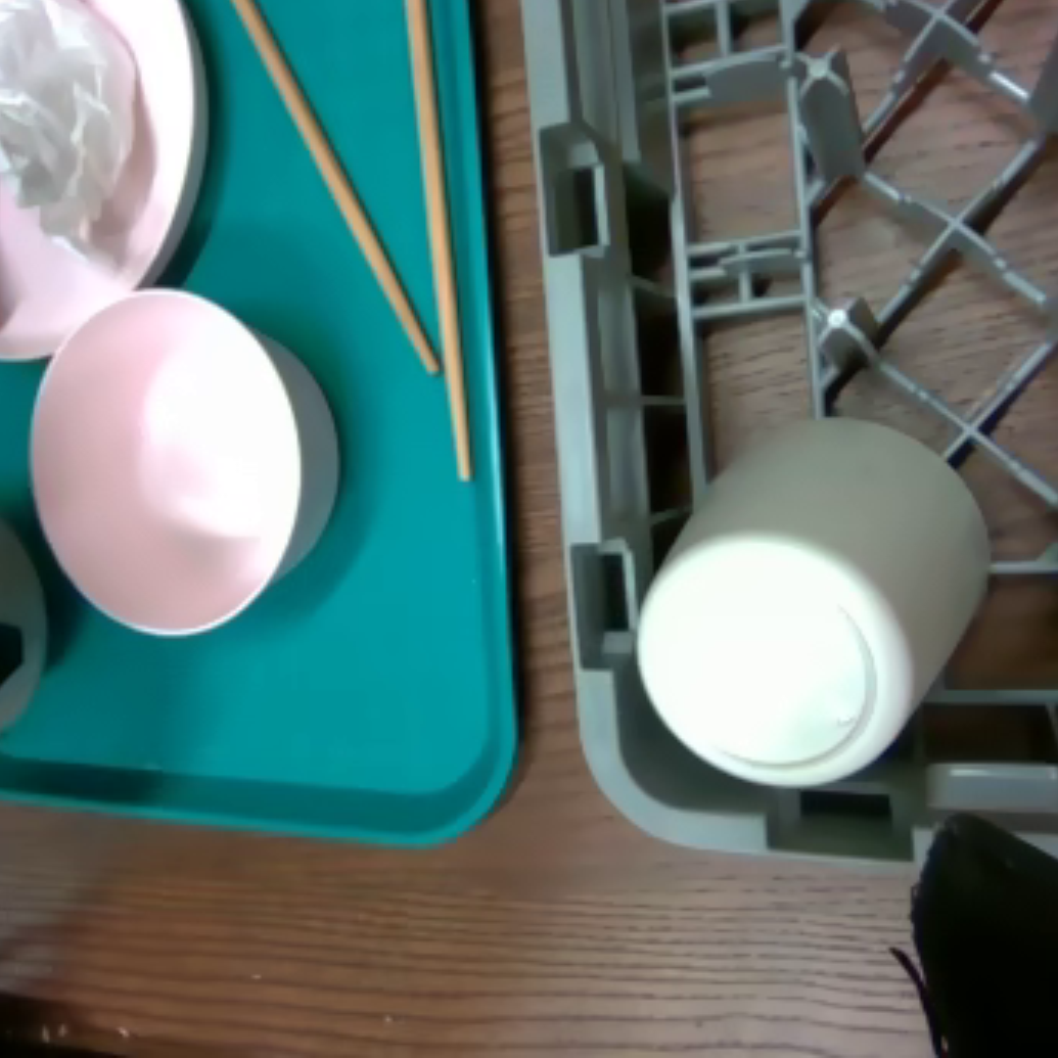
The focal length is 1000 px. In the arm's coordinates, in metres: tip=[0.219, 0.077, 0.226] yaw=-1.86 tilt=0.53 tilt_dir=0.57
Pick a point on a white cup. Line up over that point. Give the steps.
White cup: pixel (820, 581)
Going straight down, the gripper lands at: (690, 625)
Offset right in the image ≈ 0.025 m
Offset up in the image ≈ 0.012 m
Image right, in the arm's axes = (cos(yaw), sin(yaw)) = (cos(-1.86), sin(-1.86)) = (-0.285, -0.958)
Image up, in the arm's axes = (-sin(yaw), cos(yaw)) = (0.958, -0.285)
Move = offset right × image right + offset up × image up = 0.025 × (-0.285, -0.958) + 0.012 × (0.958, -0.285) = (0.004, -0.027) m
Goal = tip + move = (0.219, 0.077) + (0.004, -0.027) = (0.223, 0.050) m
Length of the move = √(0.004² + (-0.027)²) = 0.027 m
Already lined up (within 0.02 m)? 0.027 ≥ 0.02, so no
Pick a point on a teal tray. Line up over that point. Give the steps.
Teal tray: pixel (317, 722)
Going straight down, the gripper lands at: (690, 625)
Offset right in the image ≈ -0.161 m
Offset up in the image ≈ -0.075 m
Image right, in the arm's axes = (cos(yaw), sin(yaw)) = (cos(-1.86), sin(-1.86)) = (-0.285, -0.958)
Image up, in the arm's axes = (-sin(yaw), cos(yaw)) = (0.958, -0.285)
Move = offset right × image right + offset up × image up = -0.161 × (-0.285, -0.958) + (-0.075) × (0.958, -0.285) = (-0.026, 0.176) m
Goal = tip + move = (0.219, 0.077) + (-0.026, 0.176) = (0.193, 0.253) m
Length of the move = √((-0.026)² + 0.176²) = 0.178 m
Already lined up (within 0.02 m)? 0.178 ≥ 0.02, so no
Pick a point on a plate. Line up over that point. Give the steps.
Plate: pixel (50, 286)
Going straight down, the gripper lands at: (690, 625)
Offset right in the image ≈ -0.289 m
Offset up in the image ≈ 0.095 m
Image right, in the arm's axes = (cos(yaw), sin(yaw)) = (cos(-1.86), sin(-1.86)) = (-0.285, -0.958)
Image up, in the arm's axes = (-sin(yaw), cos(yaw)) = (0.958, -0.285)
Move = offset right × image right + offset up × image up = -0.289 × (-0.285, -0.958) + 0.095 × (0.958, -0.285) = (0.173, 0.250) m
Goal = tip + move = (0.219, 0.077) + (0.173, 0.250) = (0.392, 0.327) m
Length of the move = √(0.173² + 0.250²) = 0.304 m
Already lined up (within 0.02 m)? 0.304 ≥ 0.02, so no
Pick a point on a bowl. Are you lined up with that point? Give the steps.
Bowl: pixel (188, 449)
Going straight down, the gripper lands at: (690, 625)
Offset right in the image ≈ -0.214 m
Offset up in the image ≈ 0.028 m
Image right, in the arm's axes = (cos(yaw), sin(yaw)) = (cos(-1.86), sin(-1.86)) = (-0.285, -0.958)
Image up, in the arm's axes = (-sin(yaw), cos(yaw)) = (0.958, -0.285)
Move = offset right × image right + offset up × image up = -0.214 × (-0.285, -0.958) + 0.028 × (0.958, -0.285) = (0.088, 0.197) m
Goal = tip + move = (0.219, 0.077) + (0.088, 0.197) = (0.307, 0.274) m
Length of the move = √(0.088² + 0.197²) = 0.216 m
Lined up (within 0.02 m)? 0.216 ≥ 0.02, so no
